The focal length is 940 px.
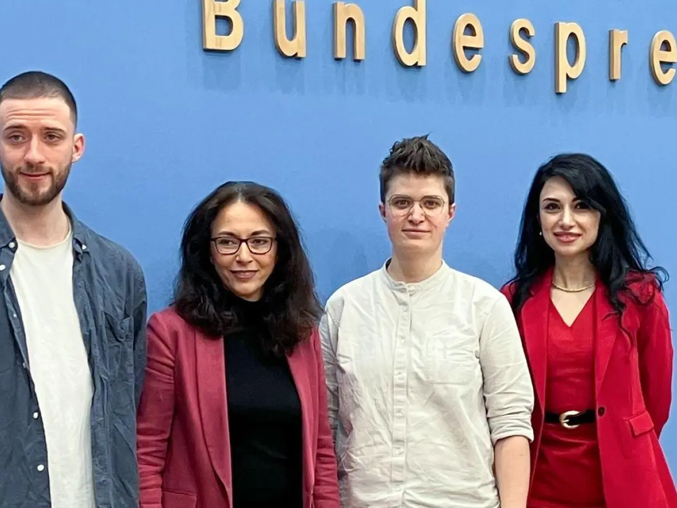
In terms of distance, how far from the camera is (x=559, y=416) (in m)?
2.21

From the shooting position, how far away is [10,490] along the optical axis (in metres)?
1.62

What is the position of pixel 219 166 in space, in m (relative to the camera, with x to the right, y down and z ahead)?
(-0.28, -0.20, 2.19)

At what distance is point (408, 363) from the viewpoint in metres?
1.98

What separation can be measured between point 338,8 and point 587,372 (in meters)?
1.05

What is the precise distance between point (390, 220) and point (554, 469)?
0.72 m

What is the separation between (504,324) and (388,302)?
0.83 feet

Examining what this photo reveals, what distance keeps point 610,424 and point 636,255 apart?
1.37 feet

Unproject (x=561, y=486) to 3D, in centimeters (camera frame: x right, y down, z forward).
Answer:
(52, 54, 221)

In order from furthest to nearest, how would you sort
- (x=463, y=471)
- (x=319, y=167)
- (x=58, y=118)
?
(x=319, y=167) → (x=463, y=471) → (x=58, y=118)

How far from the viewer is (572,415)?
7.22 feet

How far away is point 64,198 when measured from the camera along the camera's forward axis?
79.4 inches

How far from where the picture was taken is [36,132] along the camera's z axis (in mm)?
1641

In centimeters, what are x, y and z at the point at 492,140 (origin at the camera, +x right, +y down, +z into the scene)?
(42, -31, 255)

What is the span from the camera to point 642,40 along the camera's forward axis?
2762mm

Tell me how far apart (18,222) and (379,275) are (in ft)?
2.62

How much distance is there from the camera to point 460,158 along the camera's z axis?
8.24 ft

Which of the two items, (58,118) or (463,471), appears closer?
(58,118)

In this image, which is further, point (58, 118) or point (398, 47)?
point (398, 47)

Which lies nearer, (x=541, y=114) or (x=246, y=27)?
(x=246, y=27)

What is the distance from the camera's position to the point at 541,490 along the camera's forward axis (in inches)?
87.6

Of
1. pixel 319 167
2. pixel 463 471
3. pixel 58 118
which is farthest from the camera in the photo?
pixel 319 167

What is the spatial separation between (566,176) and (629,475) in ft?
2.32
